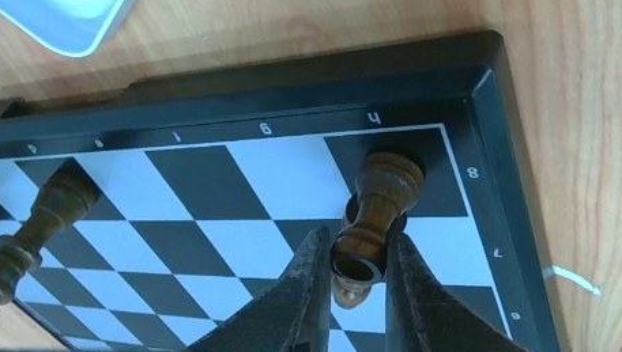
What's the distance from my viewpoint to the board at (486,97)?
About 12.7 cm.
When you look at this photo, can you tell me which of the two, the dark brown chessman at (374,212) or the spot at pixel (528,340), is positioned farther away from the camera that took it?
The spot at pixel (528,340) is the farther one.
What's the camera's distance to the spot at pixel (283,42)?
15.7 cm.
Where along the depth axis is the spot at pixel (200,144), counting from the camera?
The camera is 17.4 cm from the spot at pixel (200,144).
